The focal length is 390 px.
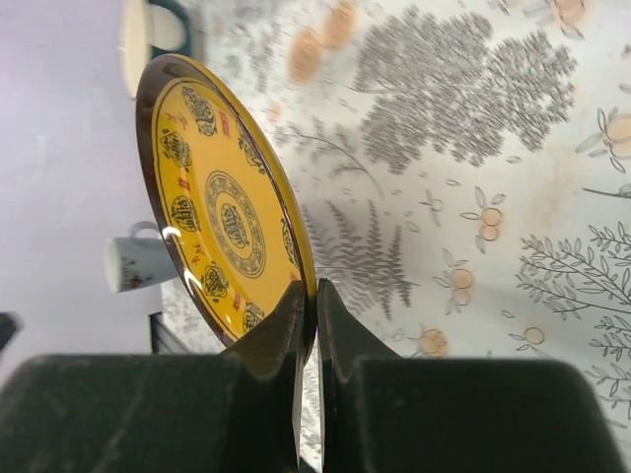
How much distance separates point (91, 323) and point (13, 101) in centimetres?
33.5

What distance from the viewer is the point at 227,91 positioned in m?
0.131

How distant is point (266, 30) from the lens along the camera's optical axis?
1.060 feet

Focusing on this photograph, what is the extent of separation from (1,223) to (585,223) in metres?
0.648

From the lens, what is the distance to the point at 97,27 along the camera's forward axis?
21.37 inches

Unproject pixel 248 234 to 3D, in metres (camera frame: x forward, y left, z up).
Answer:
(0.180, 0.031, 0.003)

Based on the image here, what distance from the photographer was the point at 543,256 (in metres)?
0.172

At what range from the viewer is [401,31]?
0.718 feet

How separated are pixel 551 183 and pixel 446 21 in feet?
0.327

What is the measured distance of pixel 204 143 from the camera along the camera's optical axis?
18.2cm

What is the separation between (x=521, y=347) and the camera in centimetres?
18.3

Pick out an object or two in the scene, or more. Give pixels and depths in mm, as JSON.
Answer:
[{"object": "cup", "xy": [149, 30], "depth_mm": 368}]

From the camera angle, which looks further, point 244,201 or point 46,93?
point 46,93

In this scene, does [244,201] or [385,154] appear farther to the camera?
[385,154]

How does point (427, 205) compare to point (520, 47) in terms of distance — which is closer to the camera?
point (520, 47)

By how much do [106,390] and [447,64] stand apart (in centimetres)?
21.4

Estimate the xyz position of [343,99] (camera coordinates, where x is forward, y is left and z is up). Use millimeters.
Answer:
(260, -19, 96)

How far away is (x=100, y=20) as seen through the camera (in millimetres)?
543
